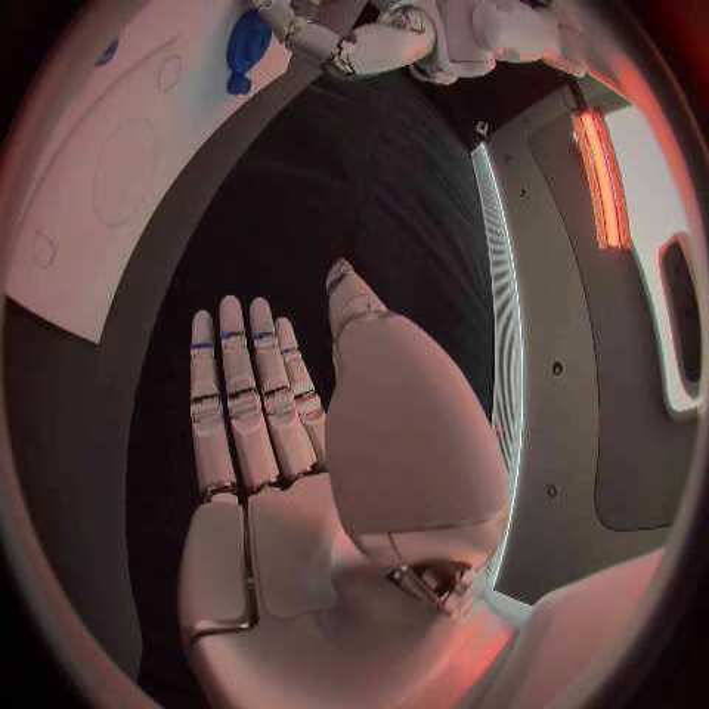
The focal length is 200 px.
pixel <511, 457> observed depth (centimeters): 124
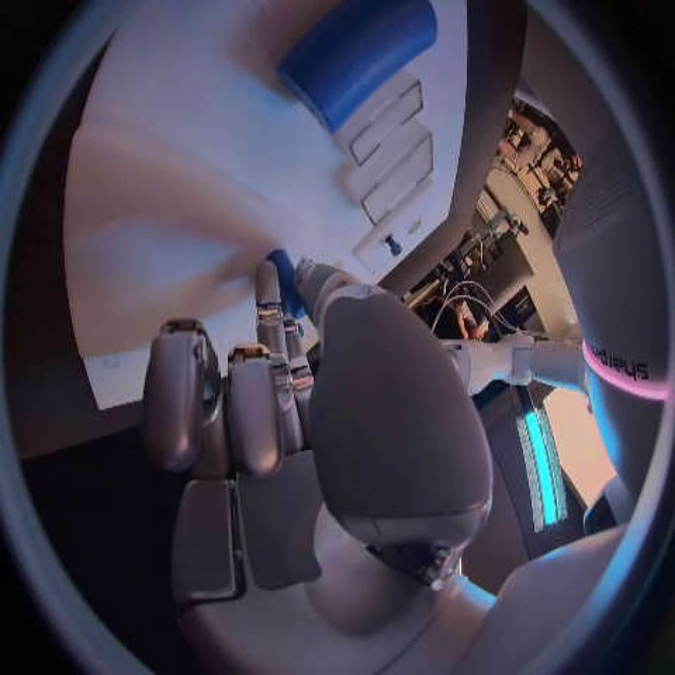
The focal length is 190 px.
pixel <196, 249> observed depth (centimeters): 9
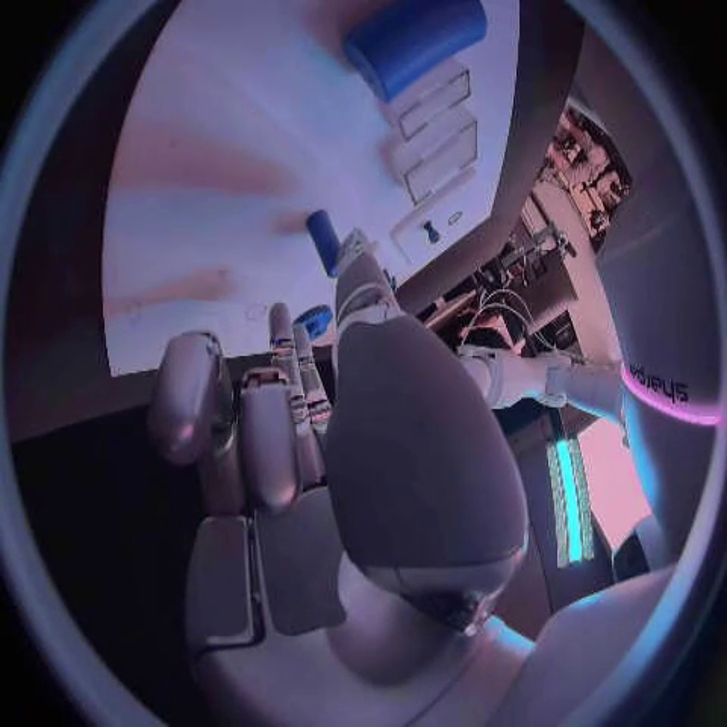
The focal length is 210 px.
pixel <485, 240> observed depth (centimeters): 39
